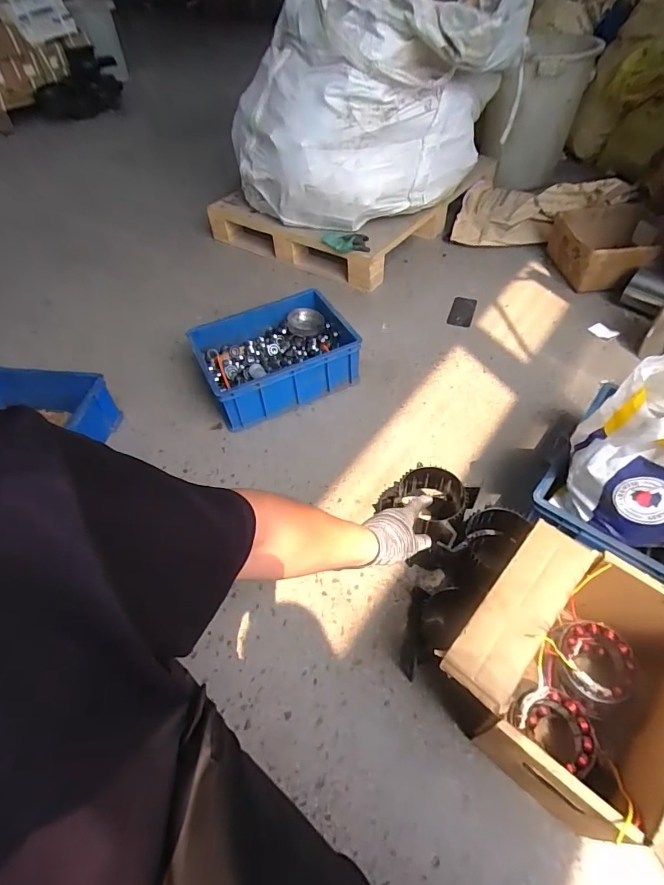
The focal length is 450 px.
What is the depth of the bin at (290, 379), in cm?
122.7
